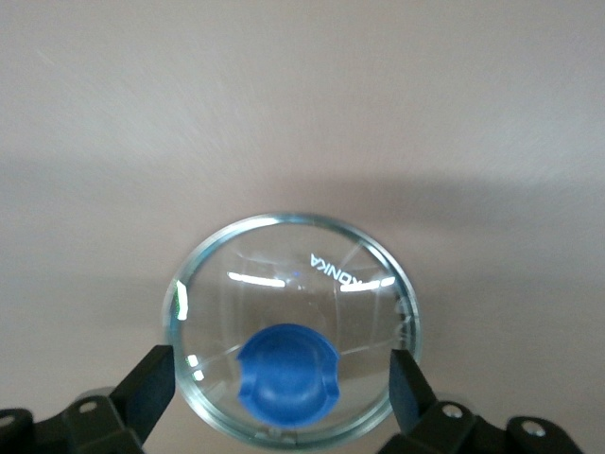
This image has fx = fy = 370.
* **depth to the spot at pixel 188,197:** 23.6 cm
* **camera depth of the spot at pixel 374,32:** 21.7 cm
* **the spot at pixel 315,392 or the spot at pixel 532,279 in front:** the spot at pixel 315,392
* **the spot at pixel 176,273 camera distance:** 24.5 cm
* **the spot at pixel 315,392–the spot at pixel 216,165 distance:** 14.7 cm
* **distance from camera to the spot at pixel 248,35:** 21.8 cm
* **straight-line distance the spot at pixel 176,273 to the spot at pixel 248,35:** 15.7 cm
